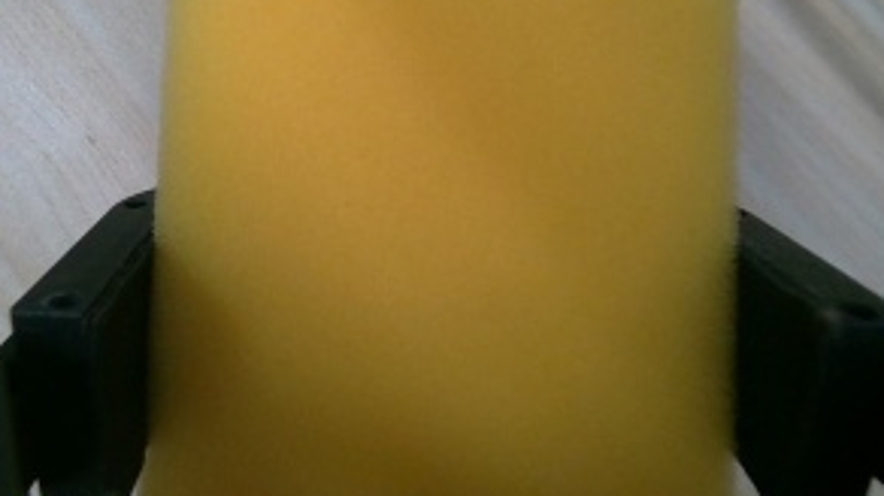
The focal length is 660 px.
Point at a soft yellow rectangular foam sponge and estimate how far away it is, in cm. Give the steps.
Pixel: (449, 207)
Edges: (159, 197), (731, 203)
Size in pixels = √((731 − 159)² + (203 − 197)²) = 572 px
Real size ≈ 6.7 cm
Distance from the camera = focal length × real size ÷ size in pixels = 660 × 6.7 ÷ 572 = 7.7 cm
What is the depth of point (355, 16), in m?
0.07
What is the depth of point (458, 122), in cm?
7.5
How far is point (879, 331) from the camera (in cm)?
6.2
